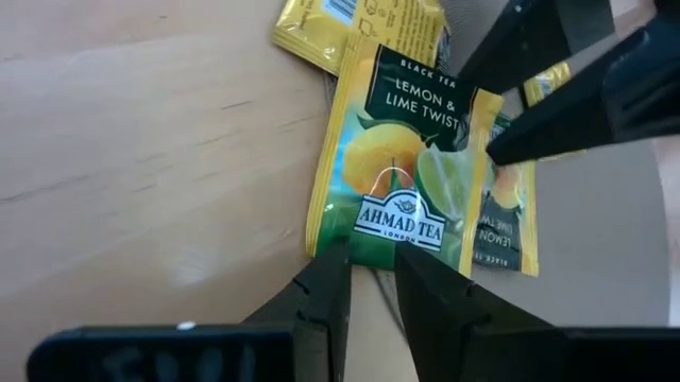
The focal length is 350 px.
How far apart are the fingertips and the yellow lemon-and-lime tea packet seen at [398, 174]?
Approximately 2.6 cm.
